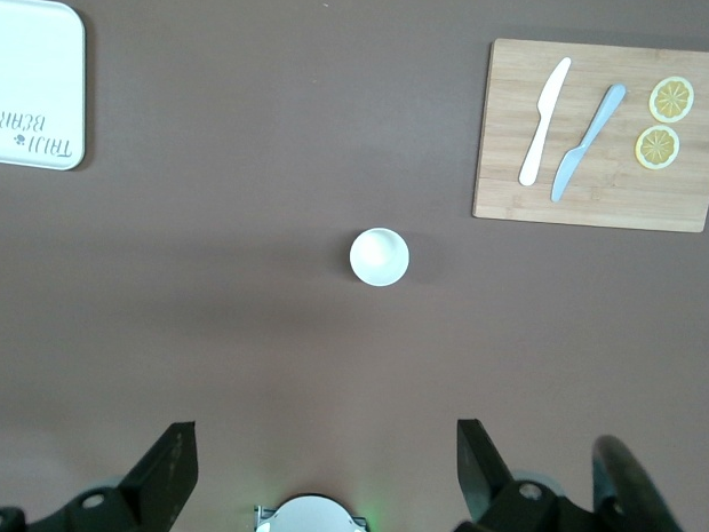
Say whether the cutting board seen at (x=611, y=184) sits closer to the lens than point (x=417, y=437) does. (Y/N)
Y.
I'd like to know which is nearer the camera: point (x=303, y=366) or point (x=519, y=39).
point (x=519, y=39)
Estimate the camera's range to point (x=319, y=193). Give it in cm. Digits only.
64.2
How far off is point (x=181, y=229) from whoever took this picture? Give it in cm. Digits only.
65.7
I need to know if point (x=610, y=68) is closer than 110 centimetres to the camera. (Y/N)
Y.
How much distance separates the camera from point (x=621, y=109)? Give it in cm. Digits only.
59.8
